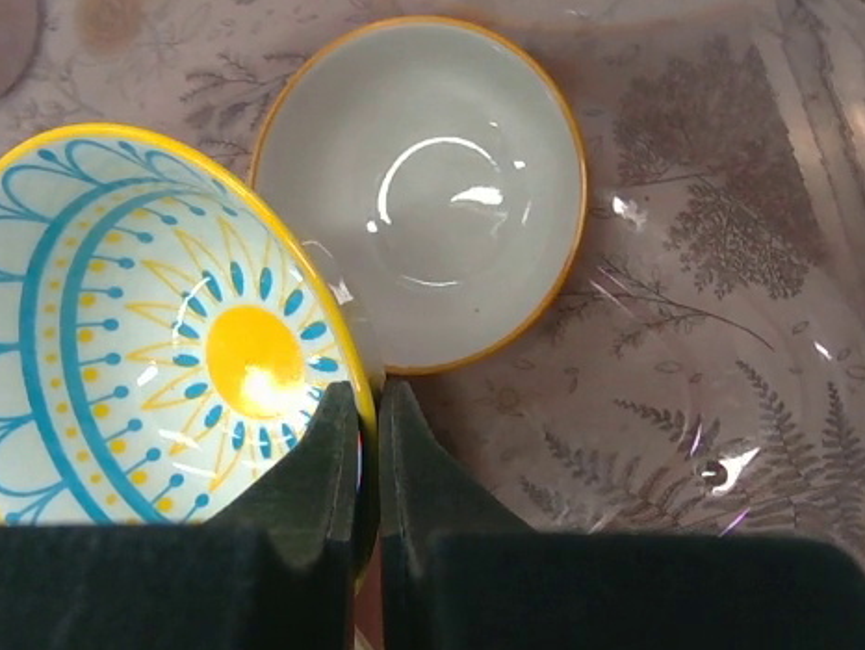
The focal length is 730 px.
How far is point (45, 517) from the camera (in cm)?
18.4
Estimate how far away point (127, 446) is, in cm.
19.7
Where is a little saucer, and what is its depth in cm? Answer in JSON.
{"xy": [422, 153], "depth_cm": 25.7}
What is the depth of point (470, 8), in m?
0.274
